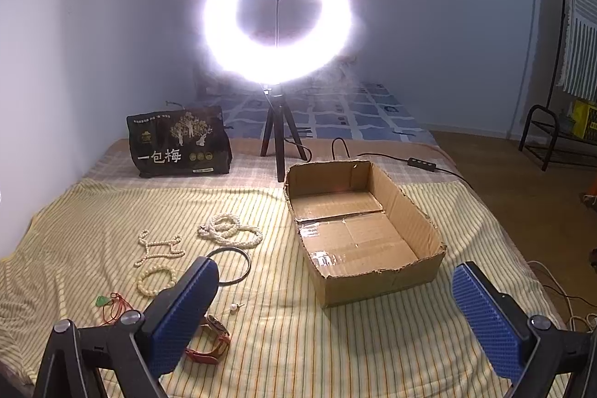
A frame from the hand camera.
**Question:** Which way should the clothes rack located at (x=549, y=151) slide to get farther from the centre of the photo, right or left?
**Answer:** right

**Question:** Pushing it away from the image centre, which direction does the clothes rack located at (x=549, y=151) go: left or right?
**Answer:** right

